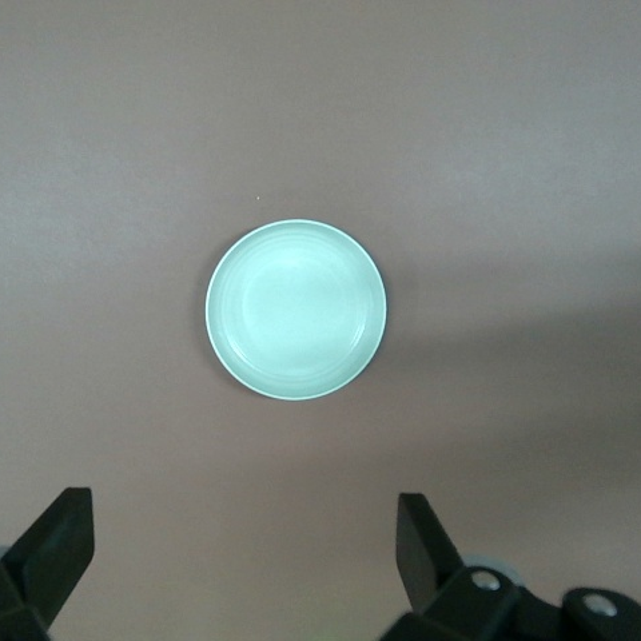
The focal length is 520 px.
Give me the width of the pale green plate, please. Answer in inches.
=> 7.2 inches.
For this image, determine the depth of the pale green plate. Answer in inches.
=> 21.0 inches.
